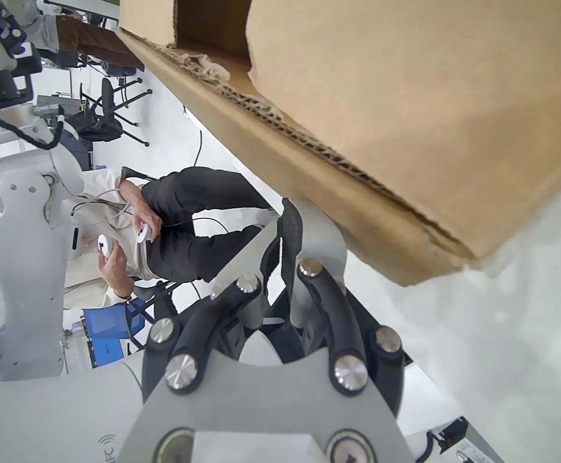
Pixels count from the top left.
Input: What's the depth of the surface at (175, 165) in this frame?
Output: about 2040 millimetres
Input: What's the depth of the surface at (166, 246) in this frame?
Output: about 832 millimetres
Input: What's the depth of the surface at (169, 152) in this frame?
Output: about 2094 millimetres
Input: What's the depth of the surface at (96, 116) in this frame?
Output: about 2118 millimetres
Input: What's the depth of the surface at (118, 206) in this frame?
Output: about 839 millimetres
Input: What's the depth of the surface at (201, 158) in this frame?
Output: about 1734 millimetres
